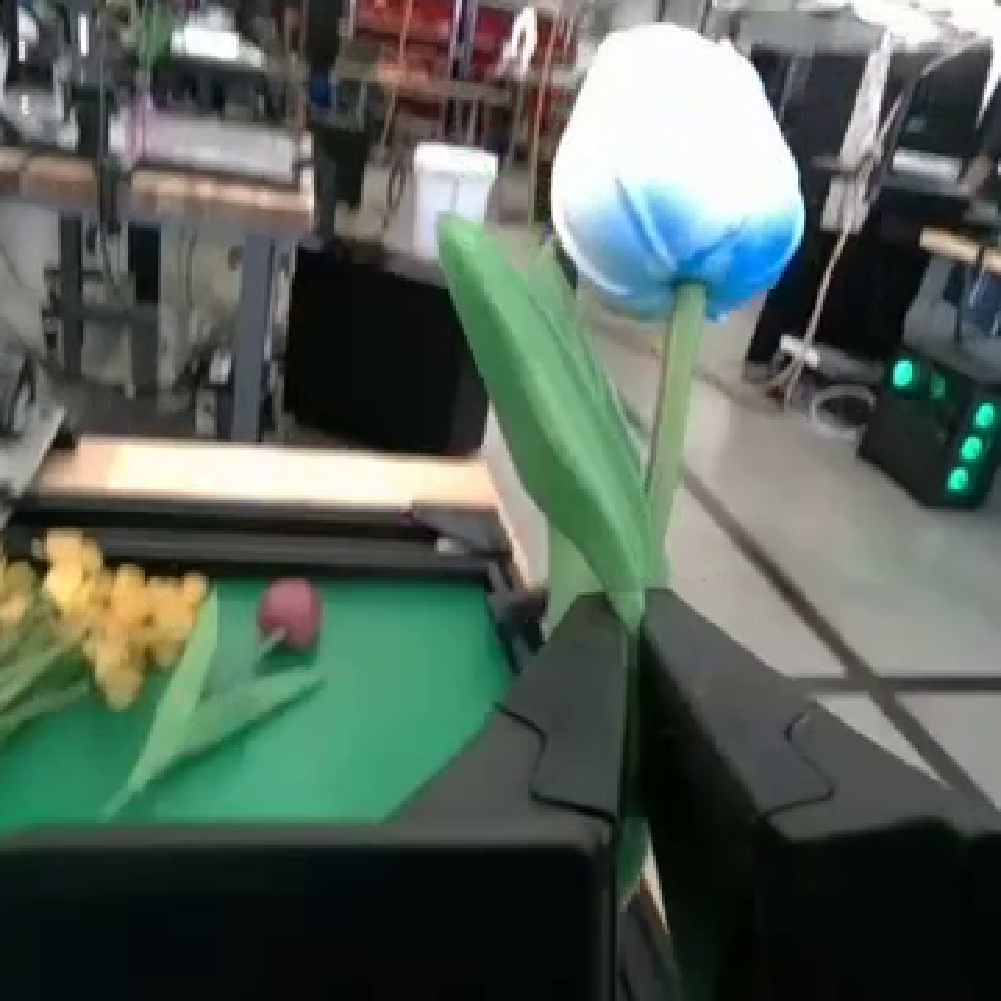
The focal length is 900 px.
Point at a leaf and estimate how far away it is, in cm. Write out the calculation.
Location: (168, 738)
Edges: (138, 794), (219, 617)
Size in pixels = sqrt((219 - 138)^2 + (794 - 617)^2) = 195 px
Real size: about 8.9 cm
Depth = focal length * real size / size in pixels = 900 * 8.9 / 195 = 41.1 cm
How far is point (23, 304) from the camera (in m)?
2.831
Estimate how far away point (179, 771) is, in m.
0.390
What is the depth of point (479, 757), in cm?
6.7
